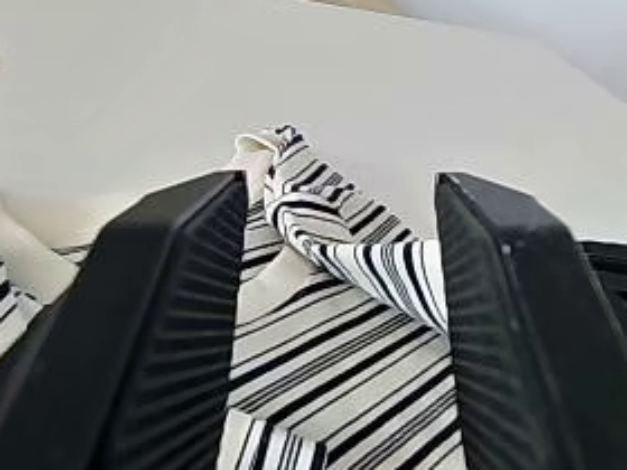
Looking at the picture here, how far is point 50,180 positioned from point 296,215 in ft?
0.326

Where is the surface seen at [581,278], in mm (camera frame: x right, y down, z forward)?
(26, 4, 65)

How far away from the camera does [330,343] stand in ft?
0.848

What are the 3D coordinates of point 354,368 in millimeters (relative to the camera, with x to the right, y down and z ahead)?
(16, 48, 255)

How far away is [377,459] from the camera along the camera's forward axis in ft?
0.748

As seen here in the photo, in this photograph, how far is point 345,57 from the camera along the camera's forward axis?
0.507 metres

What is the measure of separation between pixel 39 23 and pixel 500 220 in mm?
330

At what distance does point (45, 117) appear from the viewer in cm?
29.1

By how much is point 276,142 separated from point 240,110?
1.88 inches

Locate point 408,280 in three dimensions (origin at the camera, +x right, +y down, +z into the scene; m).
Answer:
(0.040, 0.019, 0.283)

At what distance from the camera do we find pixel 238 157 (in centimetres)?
31.9

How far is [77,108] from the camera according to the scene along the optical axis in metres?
0.304

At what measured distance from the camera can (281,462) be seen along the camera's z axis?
0.202m

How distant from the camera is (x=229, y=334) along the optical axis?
8.5cm

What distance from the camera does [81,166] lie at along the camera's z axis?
0.276m
